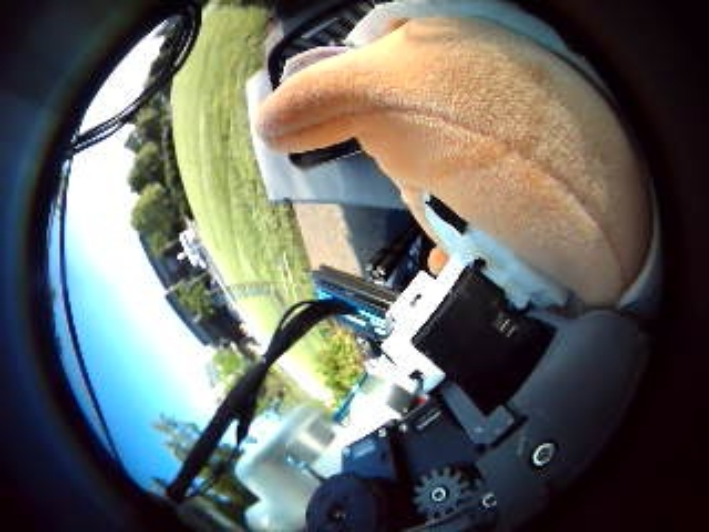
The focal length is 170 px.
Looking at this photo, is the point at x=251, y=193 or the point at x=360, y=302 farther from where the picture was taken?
the point at x=251, y=193

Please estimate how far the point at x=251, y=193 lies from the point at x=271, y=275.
1.58 m

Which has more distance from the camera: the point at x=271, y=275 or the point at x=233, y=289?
the point at x=271, y=275

